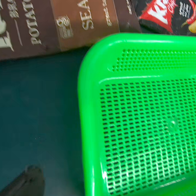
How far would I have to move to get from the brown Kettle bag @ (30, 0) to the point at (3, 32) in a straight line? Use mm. 59
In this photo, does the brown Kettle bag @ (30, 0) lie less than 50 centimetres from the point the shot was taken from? yes
